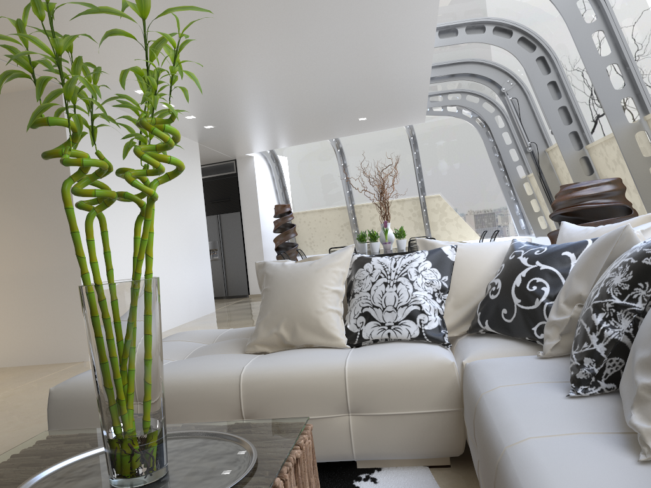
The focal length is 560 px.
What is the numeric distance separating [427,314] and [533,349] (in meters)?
0.49

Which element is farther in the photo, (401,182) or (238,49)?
(401,182)

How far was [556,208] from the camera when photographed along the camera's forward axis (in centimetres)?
404

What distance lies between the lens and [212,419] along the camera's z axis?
2.42 meters

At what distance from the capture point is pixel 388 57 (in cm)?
607

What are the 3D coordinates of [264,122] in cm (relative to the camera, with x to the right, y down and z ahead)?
(-93, -185, 858)

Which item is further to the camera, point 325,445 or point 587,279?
point 325,445

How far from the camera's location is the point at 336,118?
8829 millimetres

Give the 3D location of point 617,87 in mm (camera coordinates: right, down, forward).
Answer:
(2545, -1366, 4913)

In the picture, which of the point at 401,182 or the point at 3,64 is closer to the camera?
the point at 3,64

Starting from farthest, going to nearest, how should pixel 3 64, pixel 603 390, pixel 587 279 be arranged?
1. pixel 3 64
2. pixel 587 279
3. pixel 603 390

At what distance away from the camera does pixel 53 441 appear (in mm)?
1858

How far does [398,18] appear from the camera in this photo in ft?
16.4

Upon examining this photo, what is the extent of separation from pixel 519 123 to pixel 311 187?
5.64 metres

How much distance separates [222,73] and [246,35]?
1.06 meters

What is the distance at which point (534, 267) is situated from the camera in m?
2.40

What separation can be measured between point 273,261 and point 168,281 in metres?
5.20

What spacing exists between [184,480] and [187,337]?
83.0 inches

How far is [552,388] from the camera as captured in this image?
1688 millimetres

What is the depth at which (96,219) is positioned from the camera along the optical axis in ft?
20.6

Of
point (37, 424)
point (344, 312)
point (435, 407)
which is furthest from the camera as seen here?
point (37, 424)

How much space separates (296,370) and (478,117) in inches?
358

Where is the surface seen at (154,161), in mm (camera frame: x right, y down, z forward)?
(-400, -194, 1315)
